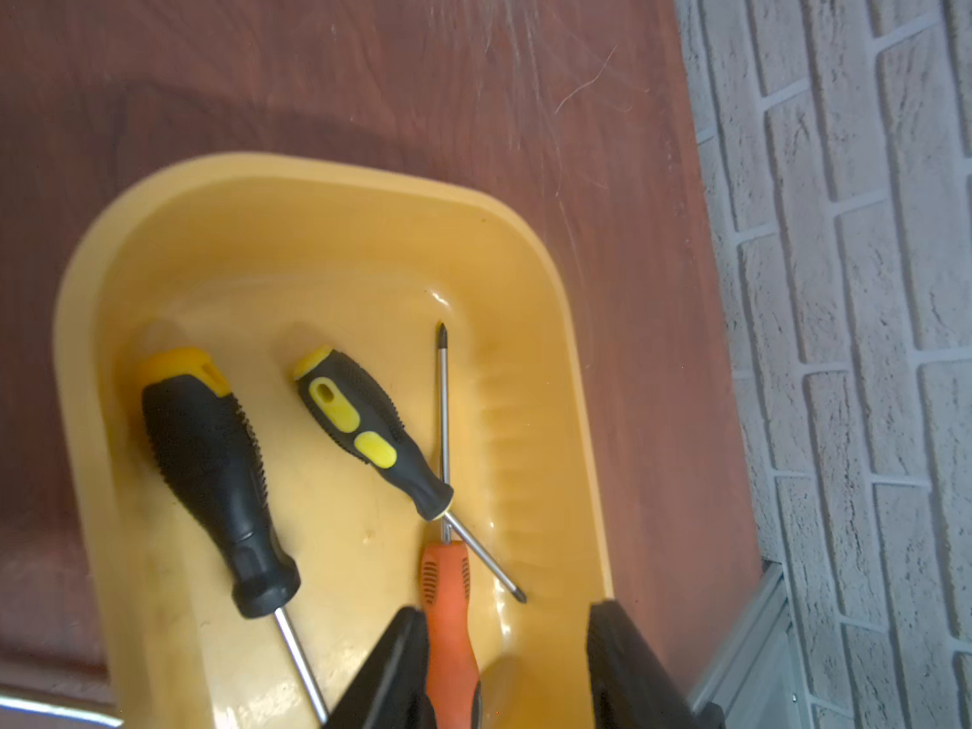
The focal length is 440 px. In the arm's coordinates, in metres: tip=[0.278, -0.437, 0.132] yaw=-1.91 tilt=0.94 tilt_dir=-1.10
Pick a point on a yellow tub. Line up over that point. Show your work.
Yellow tub: at (256, 258)
Where the gripper would land: (321, 539)
Gap right in the image ≈ -0.034 m
Gap up in the image ≈ 0.098 m
Image right, in the arm's axes = (cos(yaw), sin(yaw)) = (cos(-1.91), sin(-1.91)) = (-0.333, -0.943)
Image up, in the arm's axes = (-sin(yaw), cos(yaw)) = (0.943, -0.333)
Move = gap right × image right + gap up × image up = -0.034 × (-0.333, -0.943) + 0.098 × (0.943, -0.333) = (0.104, -0.001) m
Target = tip + move = (0.278, -0.437) + (0.104, -0.001) = (0.382, -0.438) m
Length of the move = √(0.104² + (-0.001)²) = 0.104 m
Lined up before the move (within 0.02 m)? 0.104 ≥ 0.02, so no
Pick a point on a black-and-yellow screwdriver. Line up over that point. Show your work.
Black-and-yellow screwdriver: at (347, 399)
Where the gripper would land: (321, 539)
Gap right in the image ≈ -0.002 m
Gap up in the image ≈ 0.051 m
Image right, in the arm's axes = (cos(yaw), sin(yaw)) = (cos(-1.91), sin(-1.91)) = (-0.333, -0.943)
Image up, in the arm's axes = (-sin(yaw), cos(yaw)) = (0.943, -0.333)
Move = gap right × image right + gap up × image up = -0.002 × (-0.333, -0.943) + 0.051 × (0.943, -0.333) = (0.049, -0.015) m
Target = tip + move = (0.278, -0.437) + (0.049, -0.015) = (0.327, -0.452) m
Length of the move = √(0.049² + (-0.015)²) = 0.051 m
Lined up before the move (within 0.02 m)? 0.051 ≥ 0.02, so no
